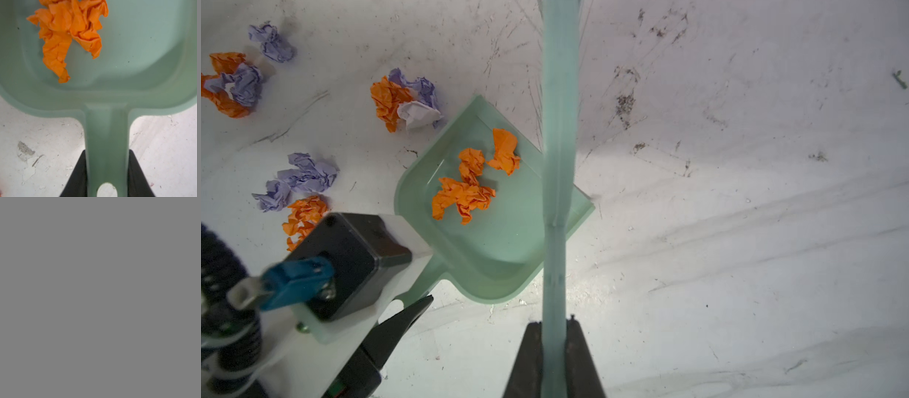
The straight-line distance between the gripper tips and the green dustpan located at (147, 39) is 3 inches.
